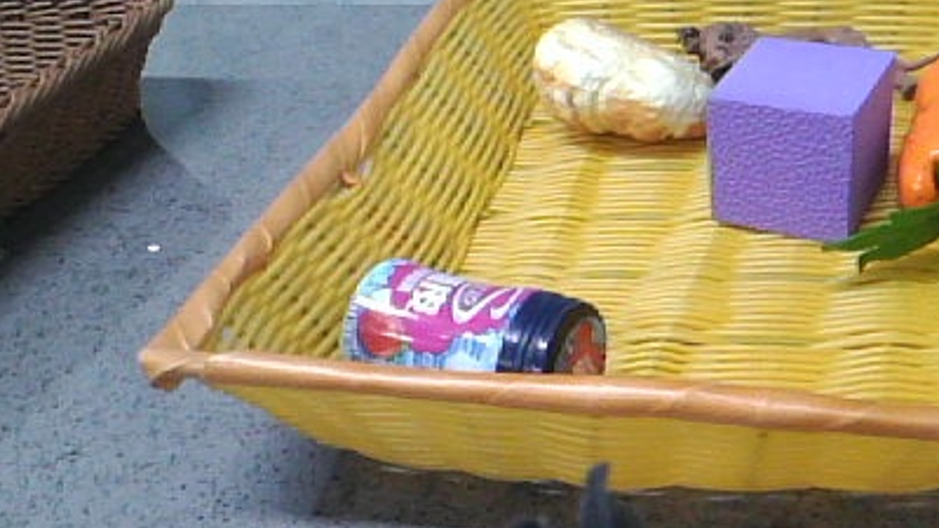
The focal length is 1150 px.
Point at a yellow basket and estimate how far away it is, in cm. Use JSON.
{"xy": [773, 367], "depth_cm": 40.6}
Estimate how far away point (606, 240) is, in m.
0.494
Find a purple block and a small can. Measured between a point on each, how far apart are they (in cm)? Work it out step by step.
Purple block: pixel (799, 116), depth ~ 44.4 cm
Small can: pixel (416, 315), depth ~ 37.1 cm
Offset in the image plane ~ 15.7 cm
Depth offset = 44.4 - 37.1 = 7.3 cm
Straight-line distance = sqrt(offset in the image plane**2 + depth offset**2) = sqrt(15.7**2 + 7.3**2) = 17.3 cm
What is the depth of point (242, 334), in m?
0.373
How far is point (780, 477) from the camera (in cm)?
33.6
